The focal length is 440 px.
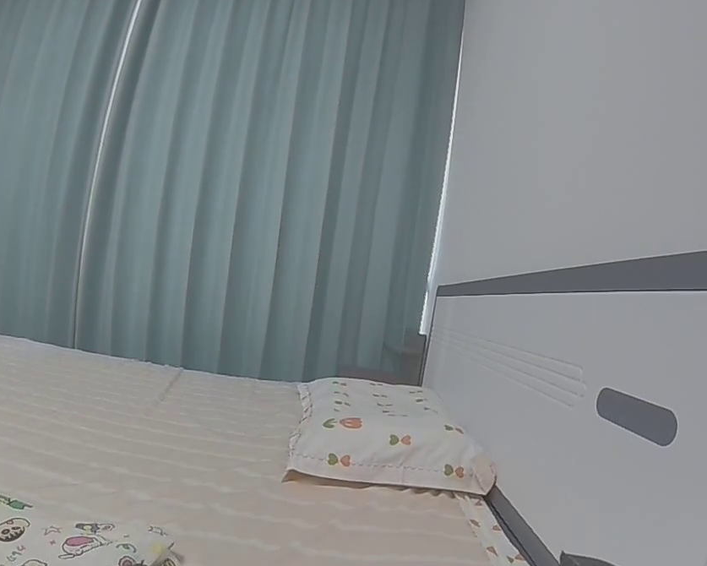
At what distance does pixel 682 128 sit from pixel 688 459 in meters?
0.385

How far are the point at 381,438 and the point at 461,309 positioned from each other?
616mm

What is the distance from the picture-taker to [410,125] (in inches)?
80.28

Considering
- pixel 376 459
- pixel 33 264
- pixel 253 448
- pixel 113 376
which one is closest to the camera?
pixel 376 459

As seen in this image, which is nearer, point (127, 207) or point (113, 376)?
point (113, 376)

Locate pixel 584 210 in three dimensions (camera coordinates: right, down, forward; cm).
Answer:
(39.1, -13.1, 70.2)

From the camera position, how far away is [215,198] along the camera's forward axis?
196.9 centimetres

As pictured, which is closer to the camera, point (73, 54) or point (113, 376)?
point (113, 376)

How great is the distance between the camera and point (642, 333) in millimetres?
467

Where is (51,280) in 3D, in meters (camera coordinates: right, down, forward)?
(-1.474, -0.052, 1.890)

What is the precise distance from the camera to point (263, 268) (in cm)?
197.2

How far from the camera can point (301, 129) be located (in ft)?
6.578

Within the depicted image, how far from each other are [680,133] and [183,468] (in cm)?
92.3

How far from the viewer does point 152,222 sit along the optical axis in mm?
1946

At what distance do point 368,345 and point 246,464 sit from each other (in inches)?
50.44

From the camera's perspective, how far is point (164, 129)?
1.967 metres

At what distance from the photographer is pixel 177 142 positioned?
1.968 metres

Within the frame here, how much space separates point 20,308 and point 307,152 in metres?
1.625

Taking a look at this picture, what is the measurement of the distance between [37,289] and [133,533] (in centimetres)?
198.8

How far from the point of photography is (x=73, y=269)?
1913 mm

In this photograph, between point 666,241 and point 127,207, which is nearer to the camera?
point 666,241

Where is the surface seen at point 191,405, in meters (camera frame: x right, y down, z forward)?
(-0.451, 0.332, 1.131)

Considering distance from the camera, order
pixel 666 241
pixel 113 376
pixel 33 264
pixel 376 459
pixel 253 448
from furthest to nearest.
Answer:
1. pixel 33 264
2. pixel 113 376
3. pixel 253 448
4. pixel 376 459
5. pixel 666 241
